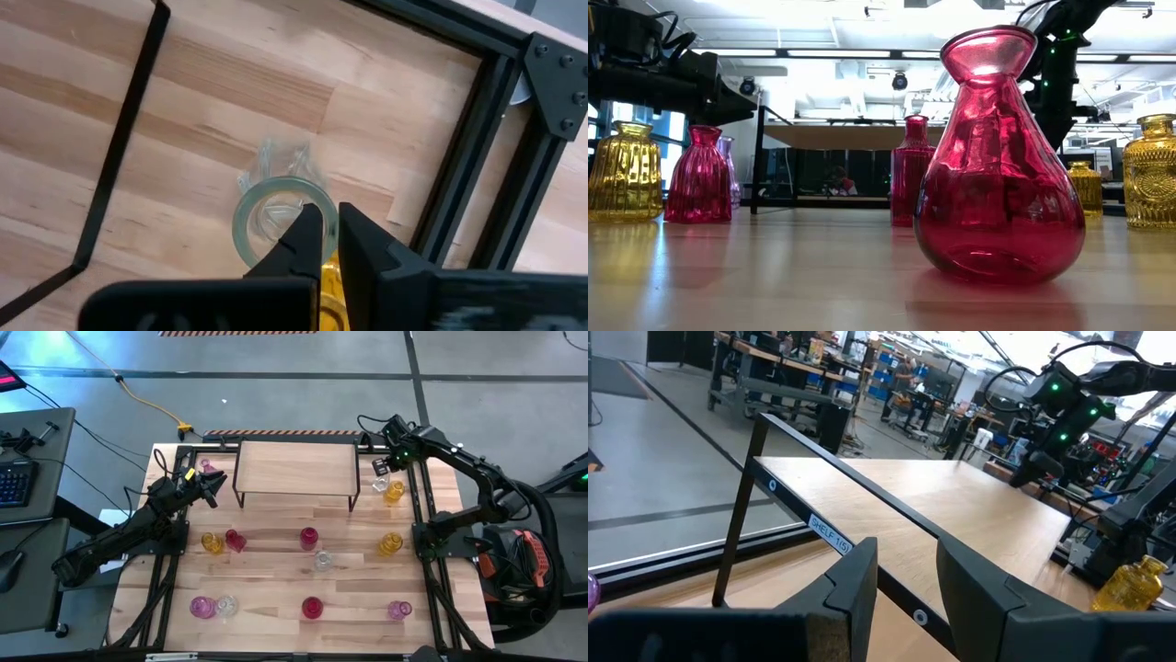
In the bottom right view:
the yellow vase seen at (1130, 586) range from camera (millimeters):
487
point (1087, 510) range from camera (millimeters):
1590
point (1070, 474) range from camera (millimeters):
1724
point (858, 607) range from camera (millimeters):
66
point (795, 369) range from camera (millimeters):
3630
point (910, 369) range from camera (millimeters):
5005
